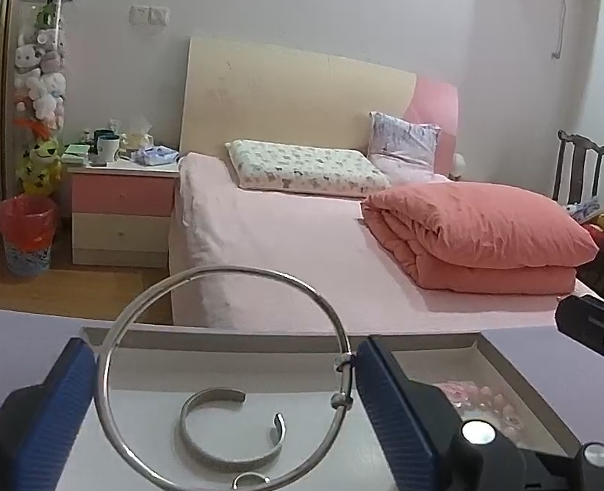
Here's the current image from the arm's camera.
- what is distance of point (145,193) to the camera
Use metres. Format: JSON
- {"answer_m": 1.79}
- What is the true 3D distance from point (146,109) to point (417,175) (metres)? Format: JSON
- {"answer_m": 1.34}
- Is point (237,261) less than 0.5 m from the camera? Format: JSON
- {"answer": false}
